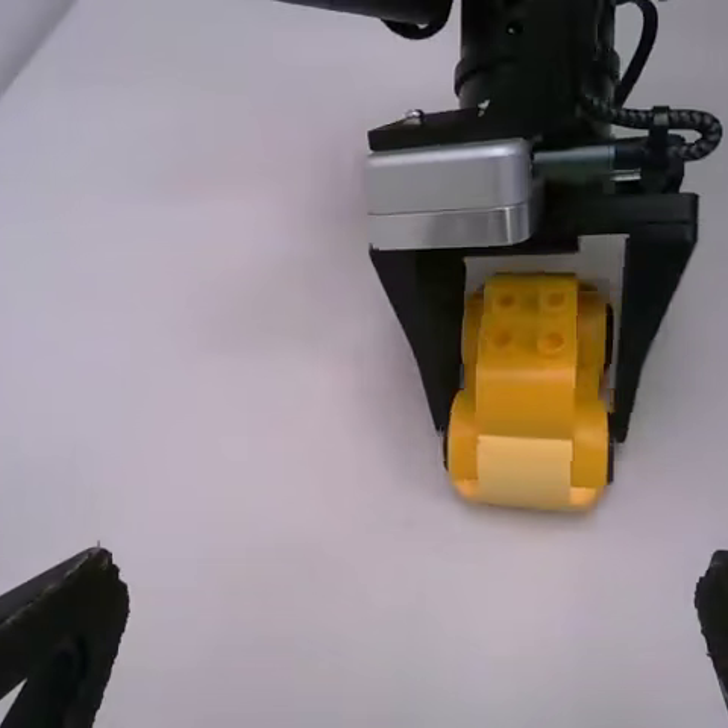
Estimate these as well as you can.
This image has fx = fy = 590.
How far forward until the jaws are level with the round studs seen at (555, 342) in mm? 108 mm.
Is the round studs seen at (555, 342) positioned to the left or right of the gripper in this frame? Right.
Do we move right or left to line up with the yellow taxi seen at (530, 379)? Right.
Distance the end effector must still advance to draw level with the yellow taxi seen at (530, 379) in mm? 102 mm.
